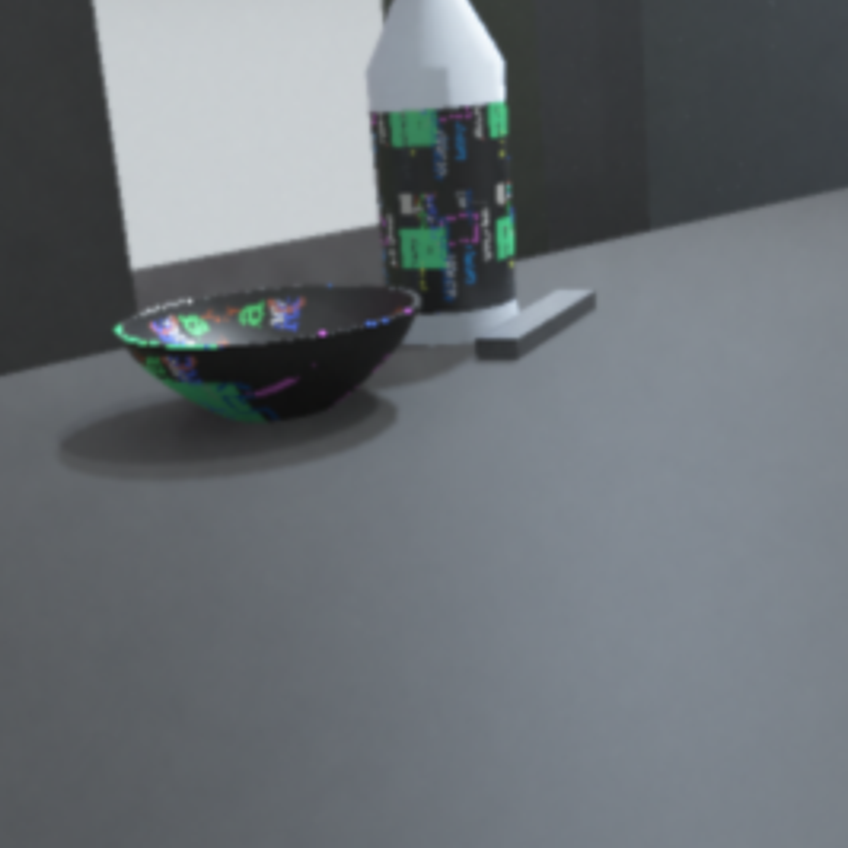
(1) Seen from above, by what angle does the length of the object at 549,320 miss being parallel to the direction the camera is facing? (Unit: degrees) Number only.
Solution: 25
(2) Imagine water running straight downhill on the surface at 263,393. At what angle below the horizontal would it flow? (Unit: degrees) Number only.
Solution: 42
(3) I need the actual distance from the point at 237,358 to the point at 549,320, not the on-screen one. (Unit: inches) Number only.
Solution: 8
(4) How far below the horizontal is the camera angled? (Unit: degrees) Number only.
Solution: 15
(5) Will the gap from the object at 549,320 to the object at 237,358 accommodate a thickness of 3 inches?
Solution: no
